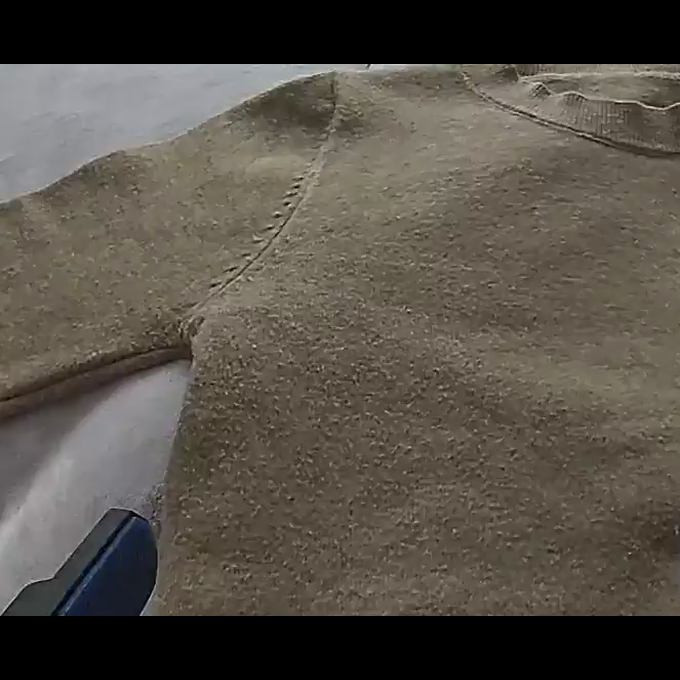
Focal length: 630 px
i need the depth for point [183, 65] Depth: 38.3 centimetres.
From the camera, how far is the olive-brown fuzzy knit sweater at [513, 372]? The camera is 23.6 centimetres from the olive-brown fuzzy knit sweater at [513, 372].
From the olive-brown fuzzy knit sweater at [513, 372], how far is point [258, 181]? About 16.1 centimetres apart.
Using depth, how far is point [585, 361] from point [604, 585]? That's roughly 9.0 centimetres.
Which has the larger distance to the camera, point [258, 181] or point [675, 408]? Point [258, 181] is deeper.
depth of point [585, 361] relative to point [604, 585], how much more by 4.8 centimetres
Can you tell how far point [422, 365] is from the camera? The depth is 24.2 centimetres.
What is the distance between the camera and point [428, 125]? It's about 32.2 centimetres away.
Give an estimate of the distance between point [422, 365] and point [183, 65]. 27.5 centimetres or so.
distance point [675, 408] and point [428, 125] I'd say 19.4 centimetres.
